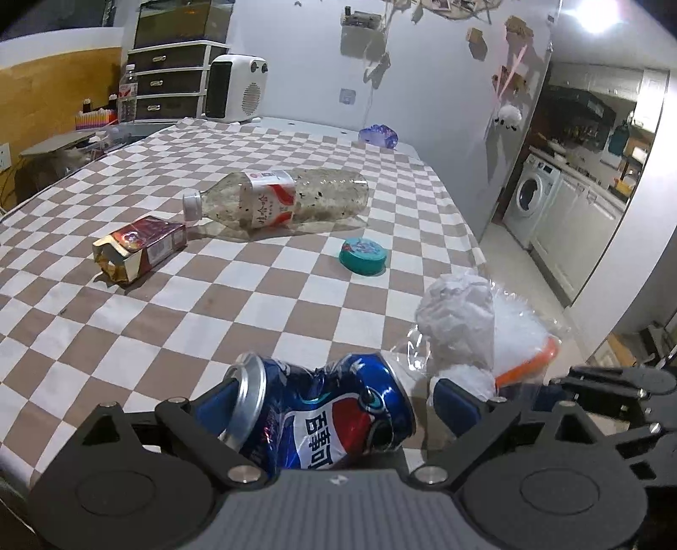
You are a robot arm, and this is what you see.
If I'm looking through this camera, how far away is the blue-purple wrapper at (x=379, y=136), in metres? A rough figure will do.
0.81 m
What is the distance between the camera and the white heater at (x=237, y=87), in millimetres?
730 mm
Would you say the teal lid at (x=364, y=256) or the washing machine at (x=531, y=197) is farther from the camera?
The washing machine
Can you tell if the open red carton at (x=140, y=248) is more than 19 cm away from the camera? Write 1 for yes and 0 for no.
1
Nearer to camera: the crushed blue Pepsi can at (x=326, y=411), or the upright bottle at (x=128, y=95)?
The crushed blue Pepsi can
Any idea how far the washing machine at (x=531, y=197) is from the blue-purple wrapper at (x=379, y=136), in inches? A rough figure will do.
97 in
